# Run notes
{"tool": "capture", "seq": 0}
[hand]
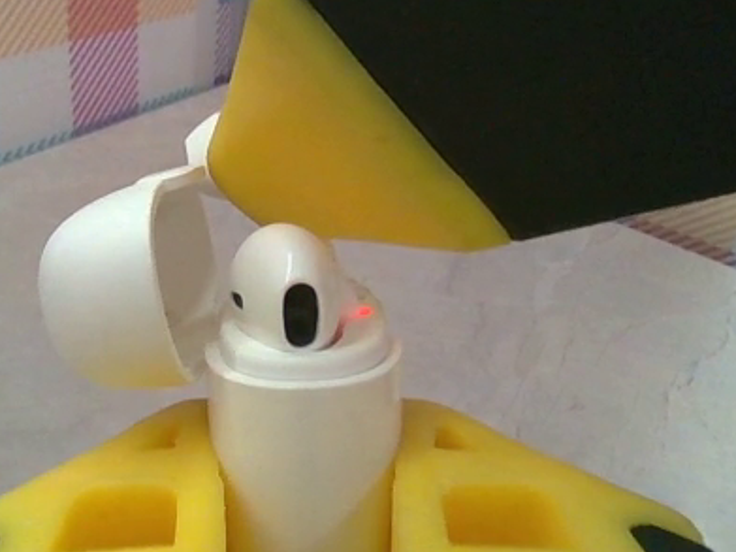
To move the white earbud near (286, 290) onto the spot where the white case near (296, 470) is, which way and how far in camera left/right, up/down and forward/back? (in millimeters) Right 1 mm / down 16 mm / back 2 mm
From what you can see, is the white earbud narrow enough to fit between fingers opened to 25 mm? Yep
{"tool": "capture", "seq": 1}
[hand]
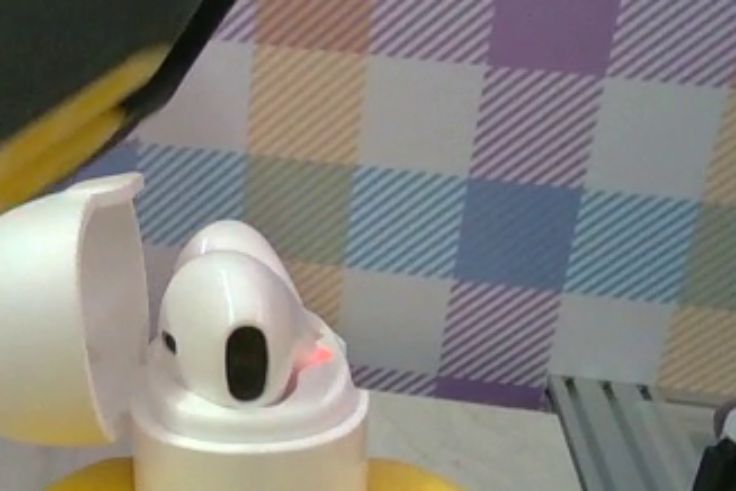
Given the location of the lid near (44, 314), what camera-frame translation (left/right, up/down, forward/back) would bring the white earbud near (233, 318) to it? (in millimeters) Left 15 mm / up 0 mm / forward 2 mm
